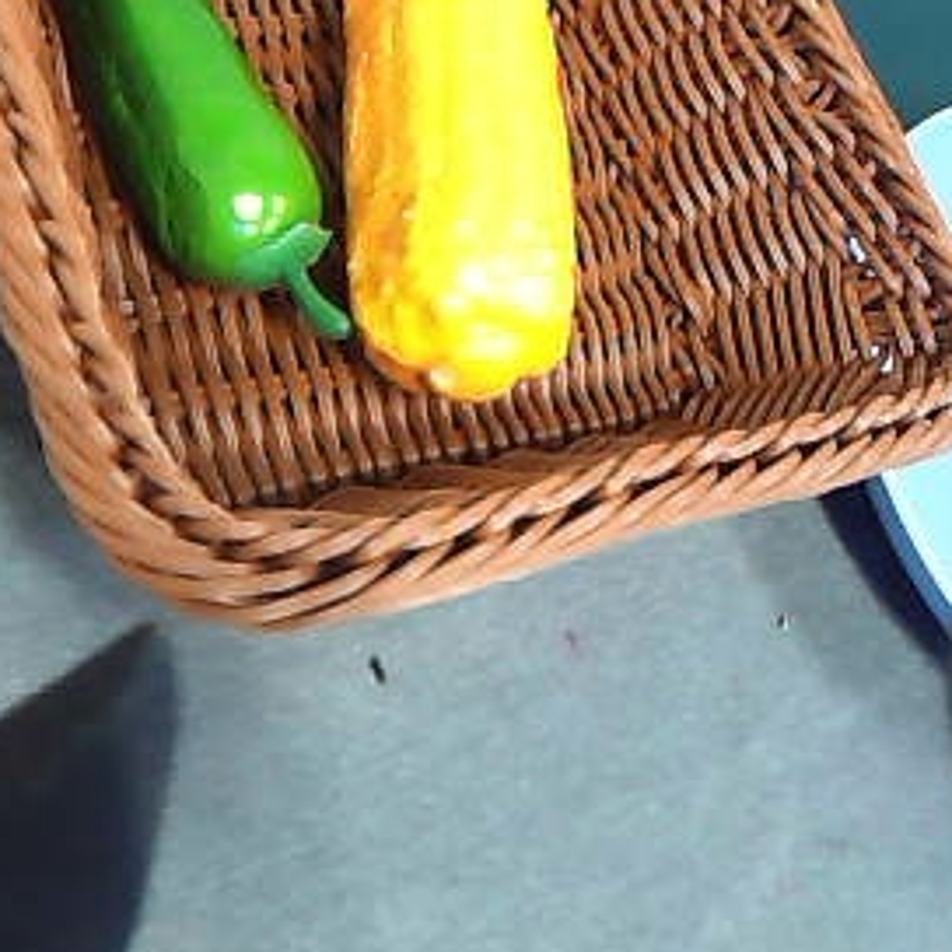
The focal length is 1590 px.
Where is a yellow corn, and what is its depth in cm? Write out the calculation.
Location: (460, 169)
Edge pixels: (348, 131), (565, 131)
Span in the image = 565 - 348 = 217 px
Real span ≈ 4.4 cm
Depth = focal length × real span / span in the image = 1590 × 4.4 / 217 = 32.2 cm
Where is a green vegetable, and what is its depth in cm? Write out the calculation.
Location: (218, 173)
Edge pixels: (78, 75), (224, 26)
Span in the image = √((224 - 78)² + (75 - 26)²) = 154 px
Real span ≈ 3.0 cm
Depth = focal length × real span / span in the image = 1590 × 3.0 / 154 = 31.0 cm
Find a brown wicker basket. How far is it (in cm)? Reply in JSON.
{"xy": [778, 330], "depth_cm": 35.6}
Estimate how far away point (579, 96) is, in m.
0.39
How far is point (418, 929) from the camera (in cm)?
28.7
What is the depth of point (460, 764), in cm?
30.5
